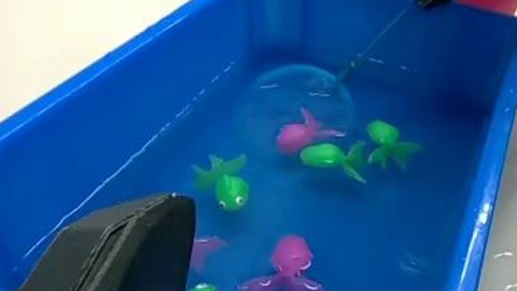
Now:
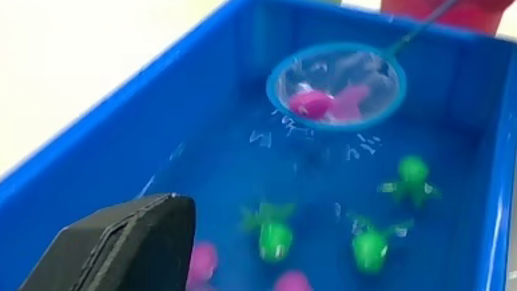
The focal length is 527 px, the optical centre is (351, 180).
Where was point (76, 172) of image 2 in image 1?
[78, 122]
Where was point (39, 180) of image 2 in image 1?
[40, 126]
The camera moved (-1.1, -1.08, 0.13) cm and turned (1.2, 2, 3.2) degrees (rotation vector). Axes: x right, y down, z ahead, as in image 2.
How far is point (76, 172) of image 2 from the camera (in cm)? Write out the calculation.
Match in image 1: (78, 122)
Lens distortion: small
Corrected for the turn = (78, 122) rotated by (-1.2, -2, -3.2) degrees = (52, 148)
Shift in x = 52 - 76 = -24 px
Pixels from centre = 52 - 351 = -299 px
Depth = (focal length · move right - pixels from centre · move ahead) / shift = (527 · (-1.1) - (-299) · 0.13) / (-24) = (-579.7 - (-38.87)) / (-24) = -540.83 / (-24) = 22.5 cm
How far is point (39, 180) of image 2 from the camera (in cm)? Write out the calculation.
Match in image 1: (40, 126)
Lens distortion: small
Corrected for the turn = (40, 126) rotated by (-1.2, -2, -3.2) degrees = (13, 154)
Shift in x = 13 - 39 = -26 px
Pixels from centre = 13 - 351 = -338 px
Depth = (focal length · move right - pixels from centre · move ahead) / shift = (527 · (-1.1) - (-338) · 0.13) / (-26) = (-579.7 - (-43.94)) / (-26) = -535.76 / (-26) = 20.6 cm
